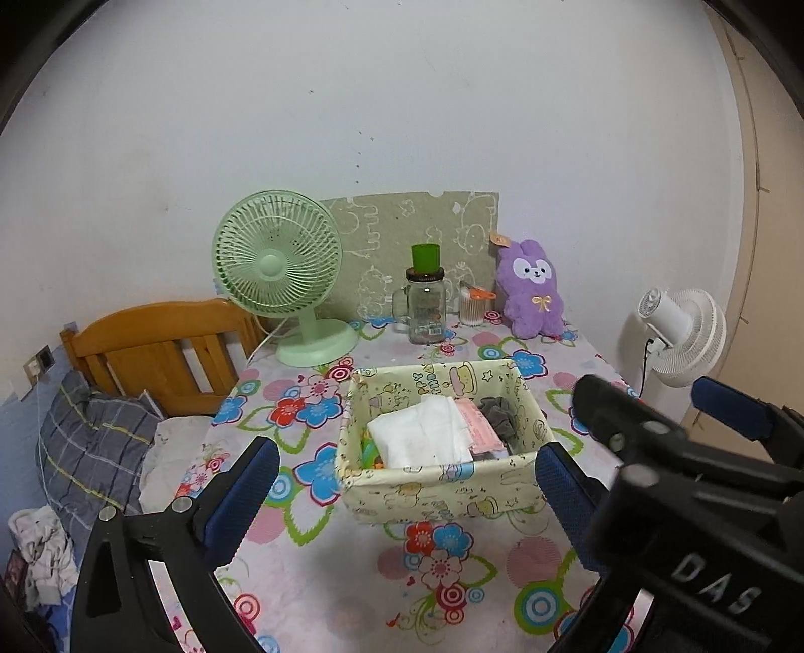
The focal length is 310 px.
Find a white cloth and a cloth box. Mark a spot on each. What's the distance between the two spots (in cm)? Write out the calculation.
White cloth: at (425, 434), depth ≈ 27.8 cm
Cloth box: at (433, 493), depth ≈ 24.6 cm
Difference in the image plane ≈ 4.6 cm
Depth difference = 27.8 − 24.6 = 3.2 cm
Distance = √(difference in the image plane² + depth difference²) = √(4.6² + 3.2²) = 5.6 cm
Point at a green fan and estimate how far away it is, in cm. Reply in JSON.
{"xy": [277, 252], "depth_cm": 40.5}
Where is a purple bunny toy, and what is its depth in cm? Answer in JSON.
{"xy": [526, 275], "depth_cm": 58.0}
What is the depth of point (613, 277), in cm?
68.8
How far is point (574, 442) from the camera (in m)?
0.350
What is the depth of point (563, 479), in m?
0.085
